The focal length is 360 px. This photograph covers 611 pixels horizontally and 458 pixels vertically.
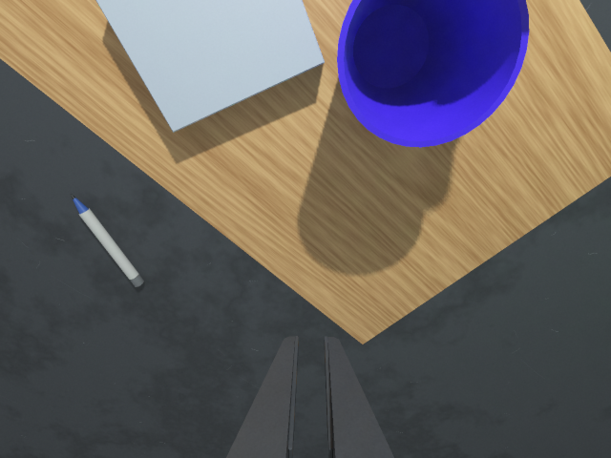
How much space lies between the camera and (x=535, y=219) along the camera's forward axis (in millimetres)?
312

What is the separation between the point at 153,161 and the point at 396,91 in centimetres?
19.9

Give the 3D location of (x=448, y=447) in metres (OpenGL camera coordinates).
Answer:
(0.183, -0.281, -0.466)

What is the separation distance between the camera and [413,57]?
25.3 cm

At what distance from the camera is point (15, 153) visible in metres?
0.30

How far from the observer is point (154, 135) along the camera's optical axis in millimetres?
289

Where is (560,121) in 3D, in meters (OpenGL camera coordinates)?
(0.193, 0.081, -0.274)

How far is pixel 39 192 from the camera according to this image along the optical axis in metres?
0.32

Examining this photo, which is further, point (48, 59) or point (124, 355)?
point (124, 355)

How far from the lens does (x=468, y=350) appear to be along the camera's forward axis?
38.6 cm

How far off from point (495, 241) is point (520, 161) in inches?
2.90

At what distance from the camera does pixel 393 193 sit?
305 millimetres

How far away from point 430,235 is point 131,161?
263mm

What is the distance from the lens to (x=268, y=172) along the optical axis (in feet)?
0.98

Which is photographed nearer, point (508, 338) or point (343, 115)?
point (343, 115)

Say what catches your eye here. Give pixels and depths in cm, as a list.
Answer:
- cup (430, 65): 24.5 cm
- box (212, 50): 23.4 cm
- pen (108, 242): 32.8 cm

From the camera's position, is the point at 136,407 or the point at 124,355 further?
the point at 136,407

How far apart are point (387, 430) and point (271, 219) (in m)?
0.32
